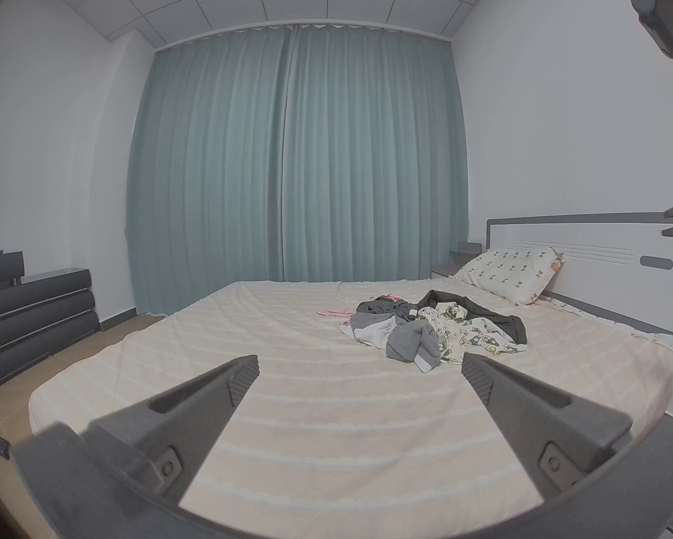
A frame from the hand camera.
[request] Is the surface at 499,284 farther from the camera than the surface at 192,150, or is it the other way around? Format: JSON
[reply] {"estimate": "surface at 192,150"}
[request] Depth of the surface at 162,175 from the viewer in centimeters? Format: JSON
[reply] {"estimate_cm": 162}
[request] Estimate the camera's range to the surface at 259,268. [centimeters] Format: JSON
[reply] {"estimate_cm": 179}
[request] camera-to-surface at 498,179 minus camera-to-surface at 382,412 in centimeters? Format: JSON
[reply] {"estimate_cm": 89}
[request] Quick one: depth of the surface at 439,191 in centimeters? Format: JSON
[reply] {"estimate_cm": 173}
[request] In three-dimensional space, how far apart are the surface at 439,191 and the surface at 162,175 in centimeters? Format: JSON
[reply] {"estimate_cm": 256}
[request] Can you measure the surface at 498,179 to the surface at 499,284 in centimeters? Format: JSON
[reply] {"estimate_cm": 88}
